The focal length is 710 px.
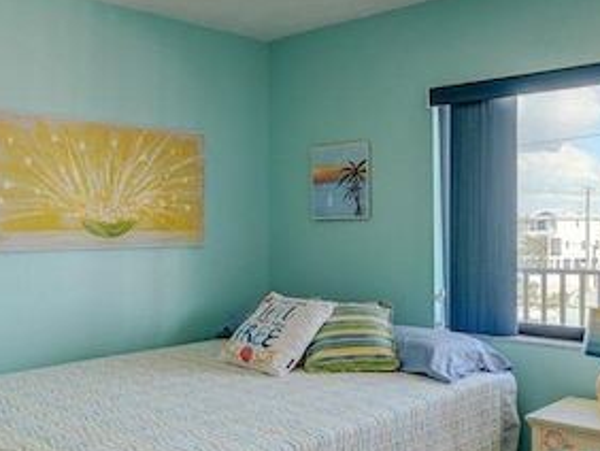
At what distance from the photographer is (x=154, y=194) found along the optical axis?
12.4ft

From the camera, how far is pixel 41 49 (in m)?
3.33

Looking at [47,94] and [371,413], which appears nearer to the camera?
[371,413]

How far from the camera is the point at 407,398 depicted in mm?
2733

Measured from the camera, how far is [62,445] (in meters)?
2.11

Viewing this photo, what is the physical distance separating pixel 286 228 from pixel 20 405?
2087 mm

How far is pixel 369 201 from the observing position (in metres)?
3.87

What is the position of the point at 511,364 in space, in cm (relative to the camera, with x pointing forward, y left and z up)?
(334, -99, -65)

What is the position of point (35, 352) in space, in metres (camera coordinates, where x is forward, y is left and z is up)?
(3.32, 1.24, -0.59)

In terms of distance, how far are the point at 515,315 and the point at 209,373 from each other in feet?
4.81

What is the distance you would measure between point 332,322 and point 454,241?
0.77 m

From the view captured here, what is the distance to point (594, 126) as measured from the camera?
3.22 metres

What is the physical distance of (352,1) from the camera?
3.61 m

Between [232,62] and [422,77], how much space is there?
118 centimetres

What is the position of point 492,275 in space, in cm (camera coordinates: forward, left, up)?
(341, -92, -24)

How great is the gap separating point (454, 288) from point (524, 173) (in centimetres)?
65

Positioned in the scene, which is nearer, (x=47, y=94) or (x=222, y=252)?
(x=47, y=94)

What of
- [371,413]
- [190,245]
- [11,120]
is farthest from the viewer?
[190,245]

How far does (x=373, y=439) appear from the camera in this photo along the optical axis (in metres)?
2.45

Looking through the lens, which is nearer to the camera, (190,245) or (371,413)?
(371,413)

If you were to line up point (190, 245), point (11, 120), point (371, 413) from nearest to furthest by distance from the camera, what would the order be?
point (371, 413) → point (11, 120) → point (190, 245)

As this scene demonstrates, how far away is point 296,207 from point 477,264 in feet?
3.98

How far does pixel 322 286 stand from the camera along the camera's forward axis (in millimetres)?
4101
